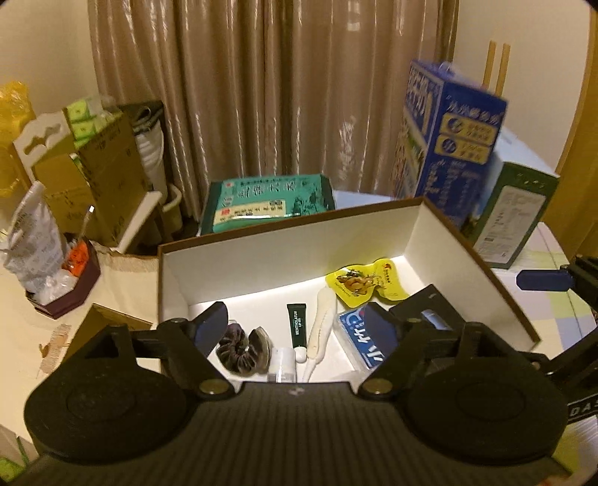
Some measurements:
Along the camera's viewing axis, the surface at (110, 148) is 30.9 in out.
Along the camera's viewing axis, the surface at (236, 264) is 12.5 in out.
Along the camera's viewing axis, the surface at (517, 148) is 12.3 in out.
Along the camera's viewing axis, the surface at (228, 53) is 39.9 in out.
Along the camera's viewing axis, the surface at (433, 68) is 12.1 in out.
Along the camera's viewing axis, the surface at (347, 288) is 13.9 in out.
